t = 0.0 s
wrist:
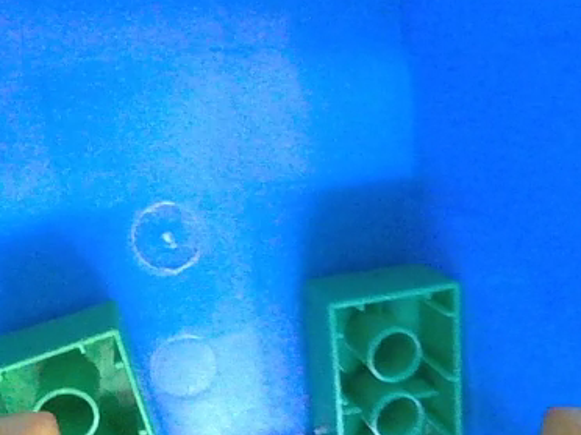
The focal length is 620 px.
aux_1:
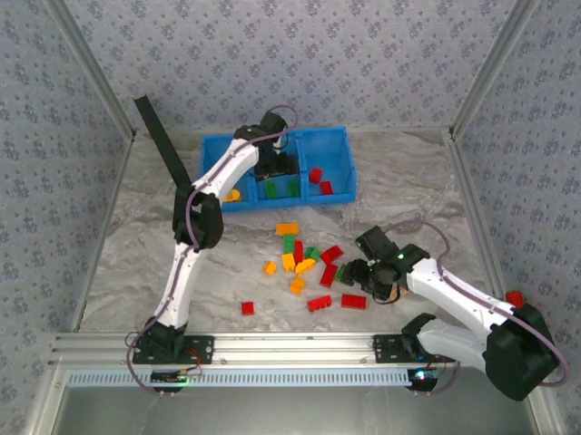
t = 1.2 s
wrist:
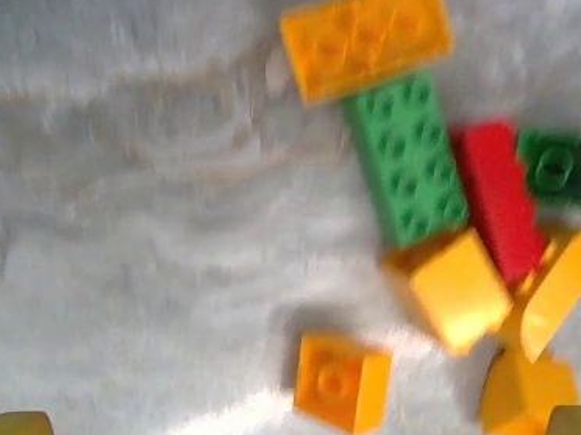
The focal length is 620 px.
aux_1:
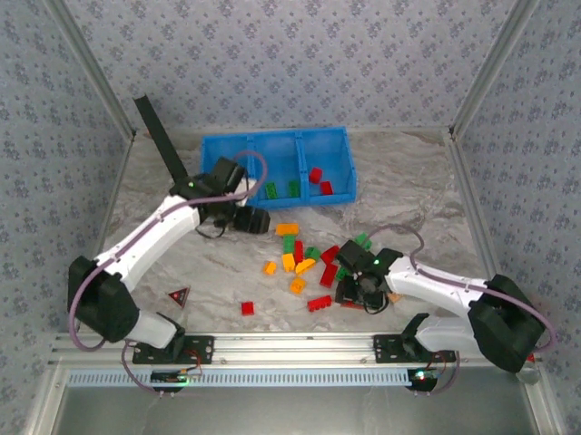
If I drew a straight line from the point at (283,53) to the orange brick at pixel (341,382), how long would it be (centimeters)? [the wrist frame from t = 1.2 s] 13.0
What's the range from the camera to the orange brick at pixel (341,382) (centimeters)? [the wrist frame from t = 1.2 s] 23.6
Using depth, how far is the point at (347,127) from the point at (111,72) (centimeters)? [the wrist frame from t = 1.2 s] 9.5
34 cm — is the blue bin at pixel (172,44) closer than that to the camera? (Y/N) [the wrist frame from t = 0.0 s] Y
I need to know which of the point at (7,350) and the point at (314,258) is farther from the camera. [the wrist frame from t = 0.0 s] point at (314,258)
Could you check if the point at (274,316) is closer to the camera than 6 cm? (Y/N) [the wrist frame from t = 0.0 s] N
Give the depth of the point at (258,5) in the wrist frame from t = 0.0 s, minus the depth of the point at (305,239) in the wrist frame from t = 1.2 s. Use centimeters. -11.1
